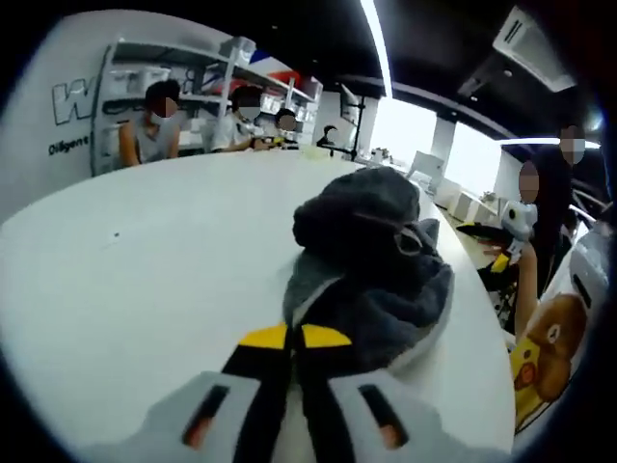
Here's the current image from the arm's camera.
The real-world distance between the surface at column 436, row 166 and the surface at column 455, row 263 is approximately 19.6 feet.
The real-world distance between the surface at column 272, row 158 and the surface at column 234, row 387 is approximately 3.8 feet.
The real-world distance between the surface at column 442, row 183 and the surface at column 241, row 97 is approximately 18.7 feet.
